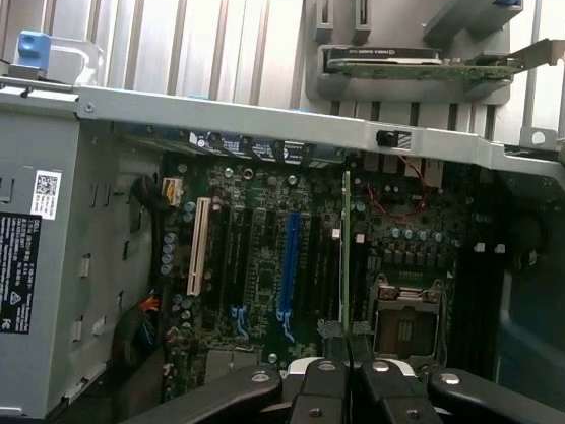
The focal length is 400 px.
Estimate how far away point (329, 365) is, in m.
0.100
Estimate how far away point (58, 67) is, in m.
0.244
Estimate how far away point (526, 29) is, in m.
0.415
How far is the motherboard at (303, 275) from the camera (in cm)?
37.1
